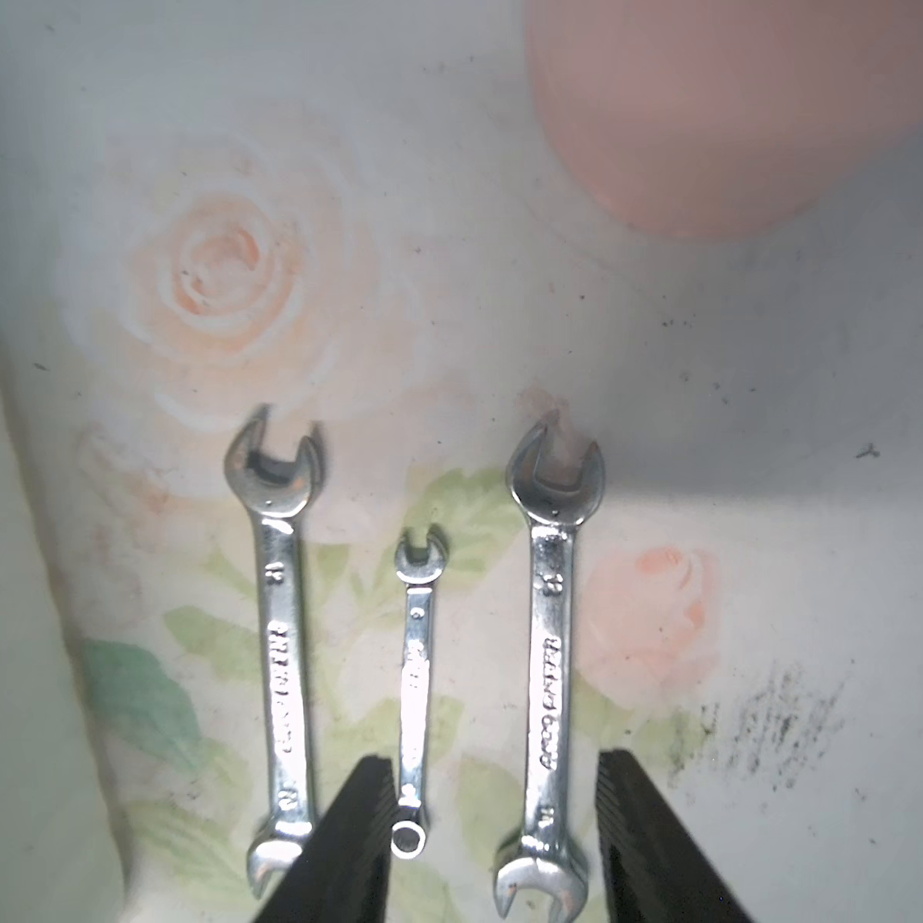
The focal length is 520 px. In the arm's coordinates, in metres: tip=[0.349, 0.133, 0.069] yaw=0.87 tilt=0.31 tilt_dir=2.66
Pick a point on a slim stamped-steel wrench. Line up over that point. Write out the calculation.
Slim stamped-steel wrench: pixel (415, 571)
Going straight down, the gripper lands at: (495, 619)
Gap right in the picture ≈ -0.023 m
Gap up in the picture ≈ 0.015 m
Picture right, in the arm's axes = (cos(yaw), sin(yaw)) = (cos(0.87), sin(0.87)) = (0.645, 0.764)
Picture up, in the arm's axes = (-sin(yaw), cos(yaw)) = (-0.764, 0.645)
Move = gap right * picture right + gap up * picture up = -0.023 * (0.645, 0.764) + 0.015 * (-0.764, 0.645) = (-0.026, -0.008) m
Target = tip + move = (0.349, 0.133) + (-0.026, -0.008) = (0.323, 0.125) m
Length of the move = sqrt((-0.026)^2 + (-0.008)^2) = 0.027 m
Lined up to begin with (within 0.02 m)? 0.027 >= 0.02, so no
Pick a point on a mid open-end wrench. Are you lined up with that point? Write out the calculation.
Mid open-end wrench: pixel (277, 485)
Going straight down, the gripper lands at: (495, 619)
Gap right in the picture ≈ -0.062 m
Gap up in the picture ≈ 0.038 m
Picture right, in the arm's axes = (cos(yaw), sin(yaw)) = (cos(0.87), sin(0.87)) = (0.645, 0.764)
Picture up, in the arm's axes = (-sin(yaw), cos(yaw)) = (-0.764, 0.645)
Move = gap right * picture right + gap up * picture up = -0.062 * (0.645, 0.764) + 0.038 * (-0.764, 0.645) = (-0.069, -0.023) m
Target = tip + move = (0.349, 0.133) + (-0.069, -0.023) = (0.280, 0.110) m
Length of the move = sqrt((-0.069)^2 + (-0.023)^2) = 0.073 m
Lined up (within 0.02 m)? 0.073 >= 0.02, so no
